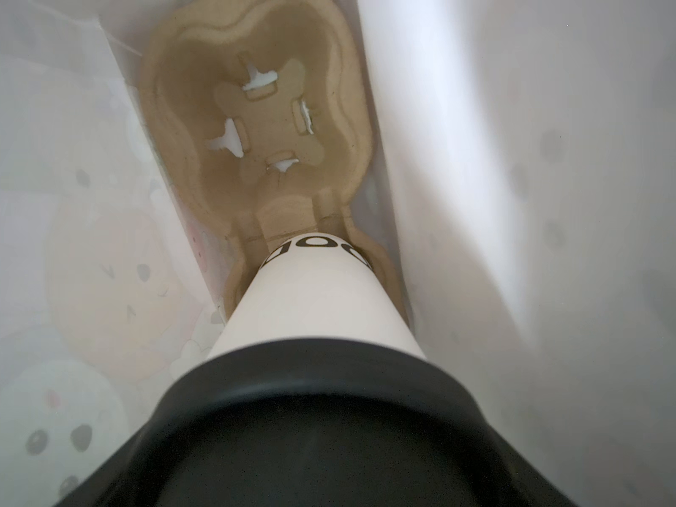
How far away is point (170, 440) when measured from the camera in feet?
0.178

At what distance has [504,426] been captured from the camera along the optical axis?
16.1 cm

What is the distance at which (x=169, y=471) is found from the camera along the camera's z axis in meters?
0.056

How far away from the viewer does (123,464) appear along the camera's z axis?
0.062m

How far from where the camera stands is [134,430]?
0.163 metres

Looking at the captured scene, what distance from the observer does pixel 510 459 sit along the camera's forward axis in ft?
0.227

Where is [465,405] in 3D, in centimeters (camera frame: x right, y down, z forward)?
(2.5, 2.9, 6.1)

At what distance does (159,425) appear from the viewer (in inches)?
2.15

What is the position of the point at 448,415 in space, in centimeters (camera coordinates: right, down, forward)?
(2.1, 2.9, 5.8)

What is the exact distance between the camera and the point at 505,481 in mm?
66

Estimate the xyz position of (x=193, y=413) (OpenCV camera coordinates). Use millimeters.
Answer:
(-27, 27, 51)

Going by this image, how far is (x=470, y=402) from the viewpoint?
0.063 m
